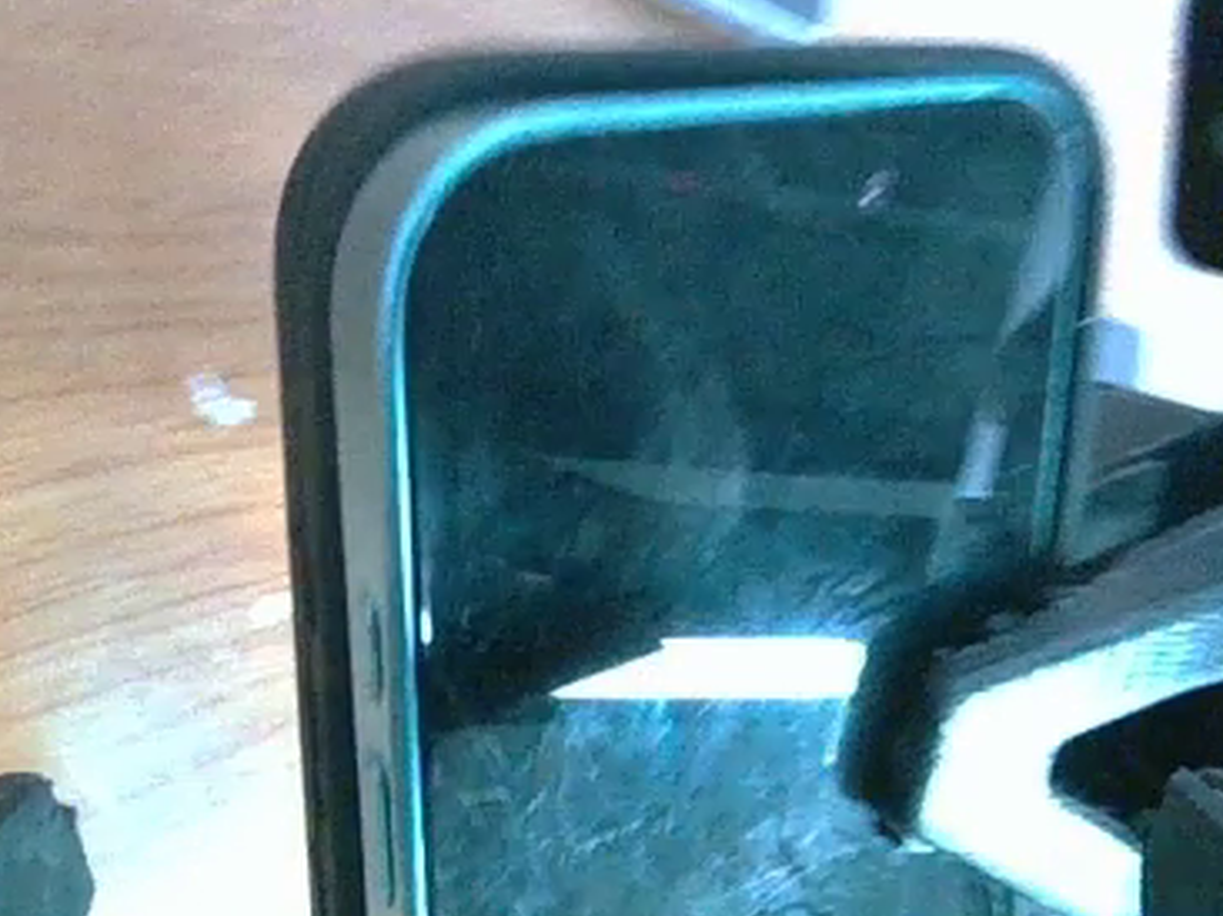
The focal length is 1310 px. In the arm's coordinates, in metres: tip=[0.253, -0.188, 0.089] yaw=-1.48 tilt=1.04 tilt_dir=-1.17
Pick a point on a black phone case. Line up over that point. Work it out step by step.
Black phone case: pixel (422, 88)
Where the gripper would land: (575, 842)
Offset right in the image ≈ -0.010 m
Offset up in the image ≈ 0.054 m
Image right, in the arm's axes = (cos(yaw), sin(yaw)) = (cos(-1.48), sin(-1.48)) = (0.091, -0.996)
Image up, in the arm's axes = (-sin(yaw), cos(yaw)) = (0.996, 0.091)
Move = offset right * image right + offset up * image up = -0.010 * (0.091, -0.996) + 0.054 * (0.996, 0.091) = (0.053, 0.015) m
Target = tip + move = (0.253, -0.188) + (0.053, 0.015) = (0.306, -0.173) m
Distance to move = sqrt(0.053^2 + 0.015^2) = 0.055 m
Lined up before the move (within 0.02 m)? 0.055 >= 0.02, so no
